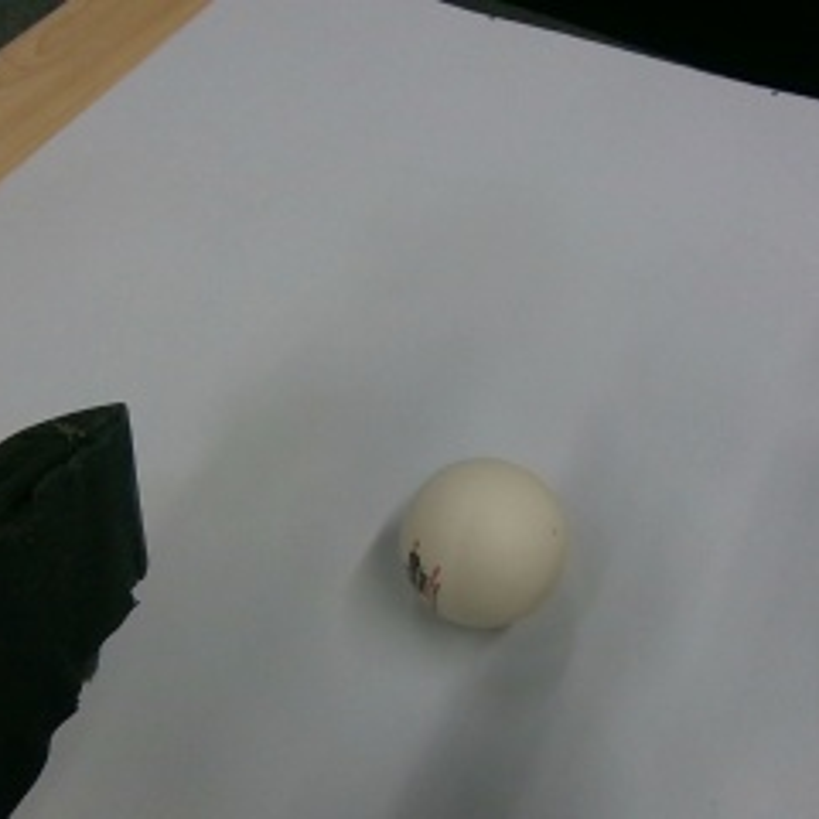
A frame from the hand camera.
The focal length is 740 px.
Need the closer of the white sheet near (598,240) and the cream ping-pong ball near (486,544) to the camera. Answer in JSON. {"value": "cream ping-pong ball"}
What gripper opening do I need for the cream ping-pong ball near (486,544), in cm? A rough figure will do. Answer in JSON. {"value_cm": 4}
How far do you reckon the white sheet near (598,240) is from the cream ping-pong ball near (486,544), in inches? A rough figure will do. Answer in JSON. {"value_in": 5}
